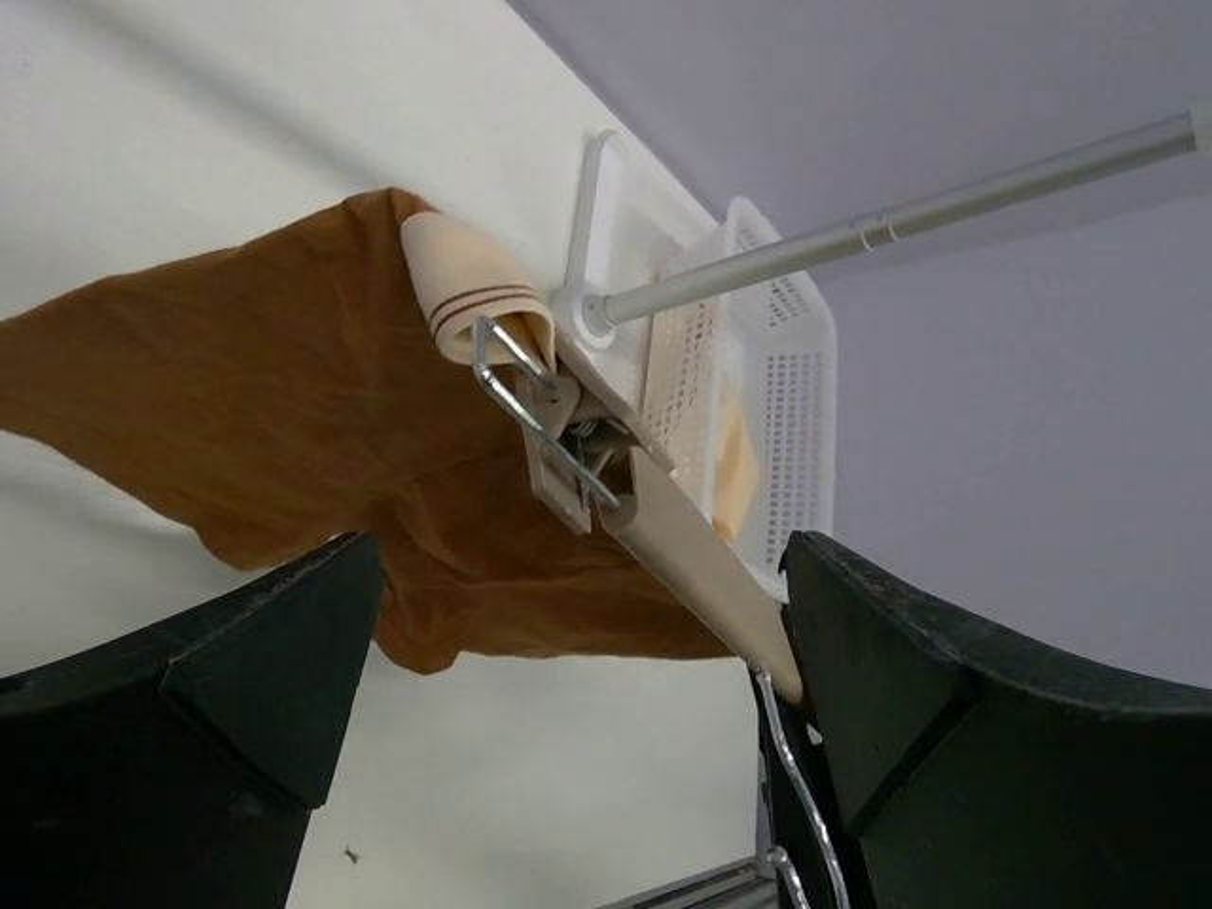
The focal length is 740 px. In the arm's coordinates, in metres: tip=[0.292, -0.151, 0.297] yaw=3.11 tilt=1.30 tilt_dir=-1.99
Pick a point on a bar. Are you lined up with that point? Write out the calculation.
Bar: pixel (682, 550)
Where the gripper would land if lowered straight down: (60, 589)
Error right in the image ≈ 0.046 m
Error up in the image ≈ 0.002 m
Image right, in the arm's axes = (cos(yaw), sin(yaw)) = (cos(3.11), sin(3.11)) = (-1.000, 0.032)
Image up, in the arm's axes = (-sin(yaw), cos(yaw)) = (-0.032, -1.000)
Move = error right × image right + error up × image up = 0.046 × (-1.000, 0.032) + 0.002 × (-0.032, -1.000) = (-0.046, -0.001) m
New position = tip + move = (0.292, -0.151) + (-0.046, -0.001) = (0.246, -0.152) m
Distance to move = √((-0.046)² + (-0.001)²) = 0.046 m
Lined up (within 0.02 m)? 0.046 ≥ 0.02, so no
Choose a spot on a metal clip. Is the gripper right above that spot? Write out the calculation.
Metal clip: pixel (550, 427)
Where the gripper would land if lowered straight down: (60, 589)
Error right in the image ≈ 0.002 m
Error up in the image ≈ 0.026 m
Image right, in the arm's axes = (cos(yaw), sin(yaw)) = (cos(3.11), sin(3.11)) = (-1.000, 0.032)
Image up, in the arm's axes = (-sin(yaw), cos(yaw)) = (-0.032, -1.000)
Move = error right × image right + error up × image up = 0.002 × (-1.000, 0.032) + 0.026 × (-0.032, -1.000) = (-0.003, -0.026) m
New position = tip + move = (0.292, -0.151) + (-0.003, -0.026) = (0.289, -0.177) m
Distance to move = √((-0.003)² + (-0.026)²) = 0.026 m
Lined up (within 0.02 m)? 0.026 ≥ 0.02, so no
